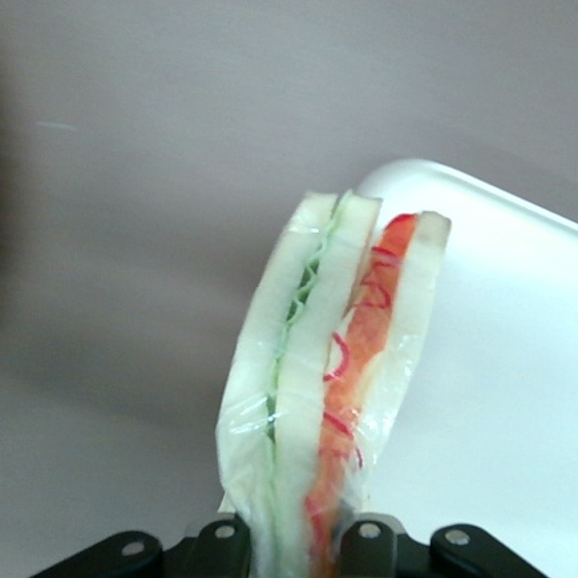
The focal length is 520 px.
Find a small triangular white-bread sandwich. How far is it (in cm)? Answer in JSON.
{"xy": [332, 331], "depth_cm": 13.2}
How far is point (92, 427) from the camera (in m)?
0.31
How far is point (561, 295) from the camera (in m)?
0.30
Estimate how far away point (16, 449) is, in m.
0.31
